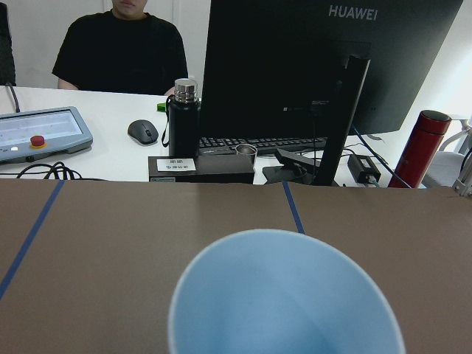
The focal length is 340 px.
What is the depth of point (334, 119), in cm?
67.9
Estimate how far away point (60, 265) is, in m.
0.43
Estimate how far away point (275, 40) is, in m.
0.61
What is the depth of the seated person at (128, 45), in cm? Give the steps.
Real span ≈ 49.5 cm
Endpoints: (63, 42), (183, 49)
Apparent span = √((183 - 63)² + (49 - 42)²) = 120 px
Distance from the camera = focal length × real span / apparent span = 340 × 49.5 / 120 = 140.2 cm
